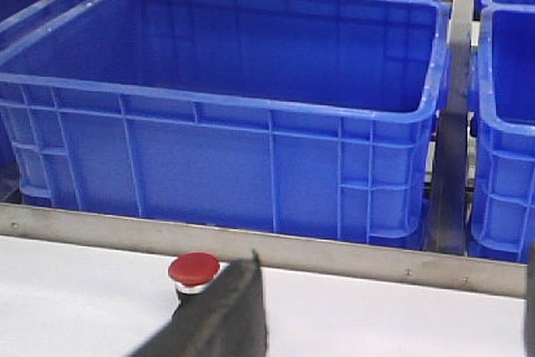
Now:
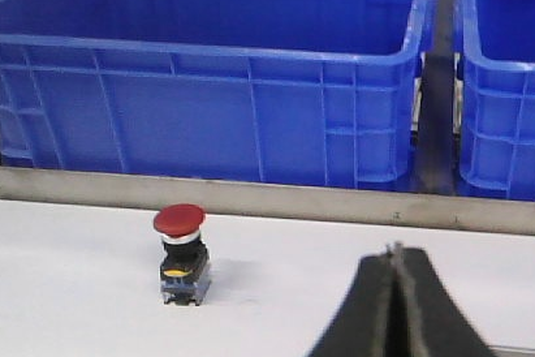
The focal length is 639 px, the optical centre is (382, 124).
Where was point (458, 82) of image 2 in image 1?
[471, 137]
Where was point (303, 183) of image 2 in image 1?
[316, 234]
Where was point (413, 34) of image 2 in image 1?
[430, 93]
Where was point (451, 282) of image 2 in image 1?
[459, 343]
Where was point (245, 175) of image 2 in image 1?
[259, 224]
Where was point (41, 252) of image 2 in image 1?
[53, 293]
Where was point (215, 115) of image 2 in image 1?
[233, 164]
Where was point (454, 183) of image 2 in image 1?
[466, 242]
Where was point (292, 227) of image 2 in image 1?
[302, 279]
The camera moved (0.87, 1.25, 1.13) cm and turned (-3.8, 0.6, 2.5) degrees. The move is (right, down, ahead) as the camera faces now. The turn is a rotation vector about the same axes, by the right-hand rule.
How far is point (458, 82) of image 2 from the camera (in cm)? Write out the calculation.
Match in image 1: (471, 137)
Lens distortion: small
With the camera's turn undone = (471, 137) rotated by (3.8, -0.6, -2.5) degrees = (464, 91)
Parallax in y = 91 − 82 = 9 px, too small to triangulate
Depth ≈ 79.3 cm
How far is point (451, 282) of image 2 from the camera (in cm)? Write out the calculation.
Match in image 1: (459, 343)
Lens distortion: small
With the camera's turn undone = (459, 343) rotated by (3.8, -0.6, -2.5) degrees = (459, 293)
Parallax in y = 293 − 282 = 11 px
Pixels from centre = 293 − 124 = 169 px
Depth = (focal length × move down − pixels from centre × move ahead) / parallax = (639 × 1.25 − 169 × 1.13) / 11 = (798.75 − 190.97) / 11 = 607.78 / 11 = 55.3 cm
